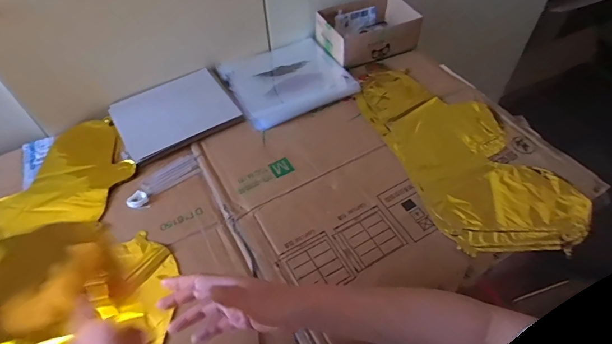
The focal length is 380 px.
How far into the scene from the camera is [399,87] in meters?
0.737

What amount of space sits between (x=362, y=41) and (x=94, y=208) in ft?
1.855

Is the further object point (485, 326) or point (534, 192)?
point (534, 192)

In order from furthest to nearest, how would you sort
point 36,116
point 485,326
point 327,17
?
point 327,17 > point 36,116 > point 485,326

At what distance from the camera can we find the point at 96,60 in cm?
65.0

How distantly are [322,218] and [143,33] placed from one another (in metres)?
0.469

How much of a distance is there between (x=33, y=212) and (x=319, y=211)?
17.03 inches

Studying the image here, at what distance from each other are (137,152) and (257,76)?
0.277m

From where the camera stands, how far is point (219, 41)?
2.517ft

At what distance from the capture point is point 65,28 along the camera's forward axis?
589 mm

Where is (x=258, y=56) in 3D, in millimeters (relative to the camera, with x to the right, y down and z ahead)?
(-103, -251, 812)

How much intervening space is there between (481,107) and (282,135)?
380 millimetres

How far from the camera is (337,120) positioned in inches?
26.60

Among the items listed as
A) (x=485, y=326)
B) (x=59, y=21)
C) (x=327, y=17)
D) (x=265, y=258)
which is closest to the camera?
(x=485, y=326)

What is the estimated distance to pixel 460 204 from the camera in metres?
0.567

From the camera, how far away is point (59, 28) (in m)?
0.584

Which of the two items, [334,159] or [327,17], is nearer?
[334,159]

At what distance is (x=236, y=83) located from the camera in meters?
0.741

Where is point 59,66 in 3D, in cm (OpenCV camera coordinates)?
(-40.4, -17.2, 61.4)

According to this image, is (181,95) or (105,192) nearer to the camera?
(105,192)

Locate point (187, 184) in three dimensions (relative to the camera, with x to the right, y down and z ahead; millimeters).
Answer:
(-191, 20, 603)

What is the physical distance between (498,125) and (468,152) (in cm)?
9.6

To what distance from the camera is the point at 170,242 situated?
535 millimetres
